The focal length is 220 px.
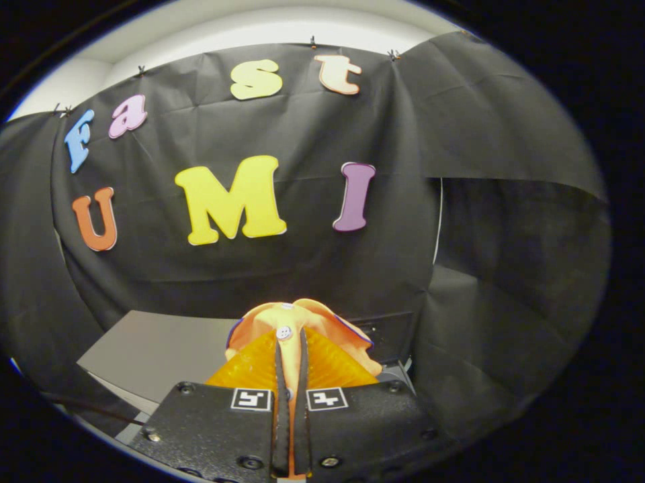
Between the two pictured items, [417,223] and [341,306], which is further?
[341,306]

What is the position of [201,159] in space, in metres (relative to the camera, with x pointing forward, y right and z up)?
(0.588, -0.393, 0.321)

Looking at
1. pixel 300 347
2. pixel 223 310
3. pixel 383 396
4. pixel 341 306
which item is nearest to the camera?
pixel 383 396

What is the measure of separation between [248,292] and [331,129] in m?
0.789

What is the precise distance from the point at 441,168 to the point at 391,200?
264mm

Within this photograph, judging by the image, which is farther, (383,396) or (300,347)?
(300,347)

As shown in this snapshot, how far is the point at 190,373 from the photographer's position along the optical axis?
272mm

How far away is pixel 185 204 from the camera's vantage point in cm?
61.8

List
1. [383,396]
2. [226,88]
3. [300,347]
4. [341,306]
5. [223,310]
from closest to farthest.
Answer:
1. [383,396]
2. [300,347]
3. [226,88]
4. [223,310]
5. [341,306]

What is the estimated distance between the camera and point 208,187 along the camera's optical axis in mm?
618

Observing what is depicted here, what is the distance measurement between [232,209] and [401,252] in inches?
26.83

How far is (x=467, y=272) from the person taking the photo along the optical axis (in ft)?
2.236

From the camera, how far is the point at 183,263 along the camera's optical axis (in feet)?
2.291

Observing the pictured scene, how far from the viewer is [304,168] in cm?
70.0

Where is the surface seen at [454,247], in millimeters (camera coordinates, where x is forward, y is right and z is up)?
(740, 527, -26)

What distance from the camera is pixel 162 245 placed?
647 mm

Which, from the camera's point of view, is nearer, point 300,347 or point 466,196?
point 300,347

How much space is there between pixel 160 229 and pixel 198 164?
1.022 ft

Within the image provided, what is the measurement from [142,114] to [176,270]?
0.752 m

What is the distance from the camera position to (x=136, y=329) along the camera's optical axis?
1.161 ft

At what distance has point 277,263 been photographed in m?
0.794

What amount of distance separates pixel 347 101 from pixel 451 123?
40.8 cm

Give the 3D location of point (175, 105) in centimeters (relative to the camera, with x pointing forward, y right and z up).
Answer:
(48.9, -51.1, 58.9)
